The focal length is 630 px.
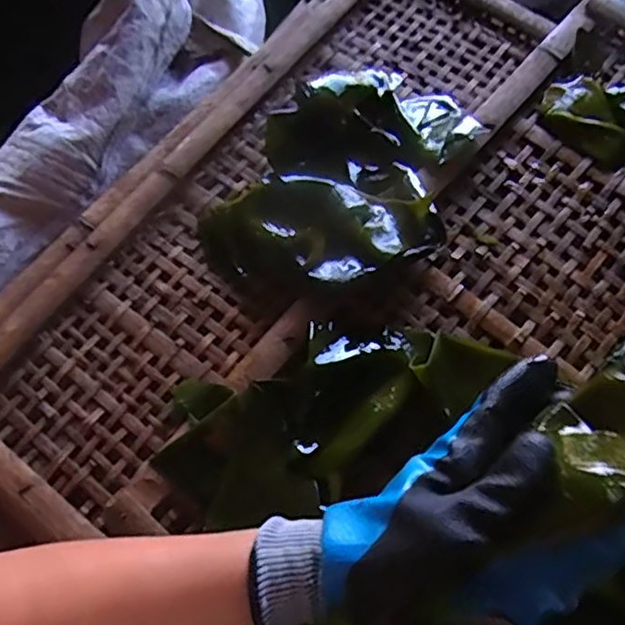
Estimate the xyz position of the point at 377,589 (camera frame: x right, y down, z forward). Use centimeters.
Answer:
(5.0, 21.3, 48.2)

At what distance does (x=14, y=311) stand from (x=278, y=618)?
1.483 feet

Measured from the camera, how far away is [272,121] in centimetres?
65.8

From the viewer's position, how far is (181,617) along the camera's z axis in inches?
12.86

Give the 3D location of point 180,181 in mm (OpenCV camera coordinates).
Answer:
(-143, -142, 690)

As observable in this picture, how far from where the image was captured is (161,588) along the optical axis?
324 millimetres

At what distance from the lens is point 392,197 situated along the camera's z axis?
2.049ft

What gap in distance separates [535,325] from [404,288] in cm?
12.6

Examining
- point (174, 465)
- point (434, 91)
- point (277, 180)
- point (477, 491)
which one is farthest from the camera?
point (434, 91)

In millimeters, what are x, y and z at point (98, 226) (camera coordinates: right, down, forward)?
(-221, -89, 663)

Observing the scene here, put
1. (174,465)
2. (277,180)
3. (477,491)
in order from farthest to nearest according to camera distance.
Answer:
(277,180), (174,465), (477,491)

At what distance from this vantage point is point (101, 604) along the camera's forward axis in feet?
1.037

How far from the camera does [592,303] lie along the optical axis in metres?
0.582

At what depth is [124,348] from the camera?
2.045ft

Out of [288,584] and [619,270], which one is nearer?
[288,584]

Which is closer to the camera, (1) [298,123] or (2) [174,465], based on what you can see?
(2) [174,465]

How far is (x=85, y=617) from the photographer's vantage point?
31.2cm

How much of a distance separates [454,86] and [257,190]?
272 mm

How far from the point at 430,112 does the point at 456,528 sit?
1.650 ft

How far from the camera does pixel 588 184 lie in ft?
2.075

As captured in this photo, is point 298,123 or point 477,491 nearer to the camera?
point 477,491

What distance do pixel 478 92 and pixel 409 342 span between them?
0.332 meters

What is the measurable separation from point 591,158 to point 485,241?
0.495 feet
